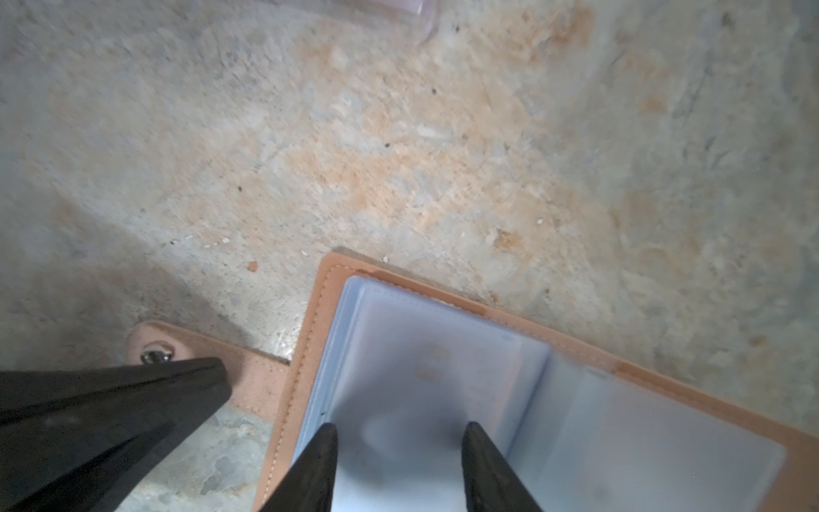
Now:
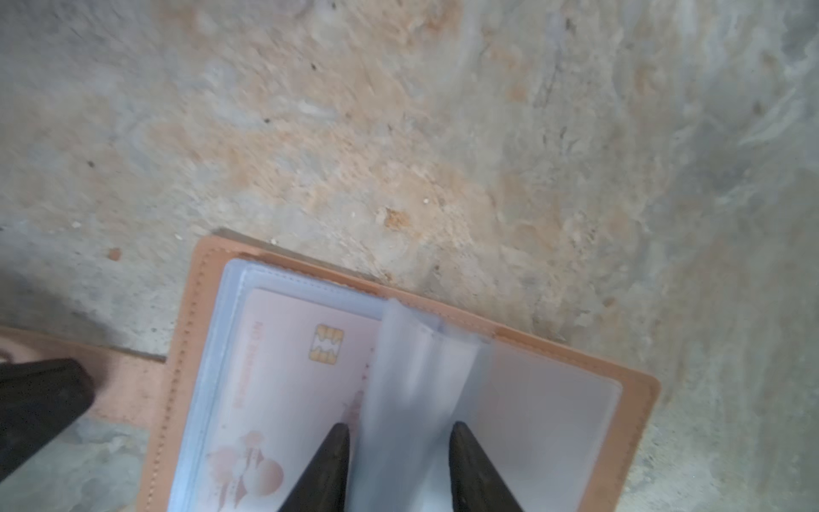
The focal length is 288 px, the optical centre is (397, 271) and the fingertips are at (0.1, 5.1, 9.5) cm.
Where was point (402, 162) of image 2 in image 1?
[517, 181]
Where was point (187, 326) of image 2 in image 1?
[309, 334]
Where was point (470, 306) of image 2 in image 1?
[581, 334]
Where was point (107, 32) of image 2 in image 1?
[260, 74]
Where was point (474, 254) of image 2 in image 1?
[590, 279]
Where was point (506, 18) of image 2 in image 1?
[647, 22]
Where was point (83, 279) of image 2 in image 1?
[228, 287]
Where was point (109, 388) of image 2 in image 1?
[242, 382]
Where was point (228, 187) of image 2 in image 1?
[349, 208]
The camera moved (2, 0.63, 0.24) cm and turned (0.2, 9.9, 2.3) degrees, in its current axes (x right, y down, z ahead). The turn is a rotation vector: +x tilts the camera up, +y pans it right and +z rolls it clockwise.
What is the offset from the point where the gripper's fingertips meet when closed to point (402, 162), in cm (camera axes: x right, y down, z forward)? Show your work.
In image 1: (517, 181)
Lens distortion: small
With the camera's turn undone = (517, 181) rotated by (-0.2, -9.9, -2.3) degrees = (459, 183)
Disparity in x = 459 - 402 = 57 px
Pixels from centre = 459 - 397 = 62 px
Depth = (focal length * move right - pixels from centre * move ahead) / disparity = (288 * 2 - 62 * 0.24) / 57 = (576 - 14.88) / 57 = 561.12 / 57 = 9.8 cm
Right of the camera ~ 0.2 cm
Down from the camera ~ -3.5 cm
Offset = (right, down, depth) - fingertips = (0.2, -3.5, 9.8) - (0.1, 5.1, 9.5) = (0.1, -8.6, 0.3) cm
If I closed now, would that point be between the fingertips? no
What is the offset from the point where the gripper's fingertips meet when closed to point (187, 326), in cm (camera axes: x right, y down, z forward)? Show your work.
In image 1: (309, 334)
Lens distortion: small
With the camera's turn undone = (309, 334) rotated by (-0.2, -9.9, -2.3) degrees = (254, 344)
Disparity in x = 254 - 187 = 67 px
Pixels from centre = 254 - 397 = -143 px
Depth = (focal length * move right - pixels from centre * move ahead) / disparity = (288 * 2 - (-143) * 0.24) / 67 = (576 - (-34.32)) / 67 = 610.32 / 67 = 9.1 cm
Right of the camera = (x - centre x) * depth / focal length = (187 - 397) * 9.1 / 288 = -6.6 cm
Down from the camera = (y - centre y) * depth / focal length = (326 - 271) * 9.1 / 288 = 1.7 cm
Offset = (right, down, depth) - fingertips = (-6.6, 1.7, 9.1) - (0.1, 5.1, 9.5) = (-6.7, -3.4, -0.4) cm
If I closed now, would that point be between the fingertips? no
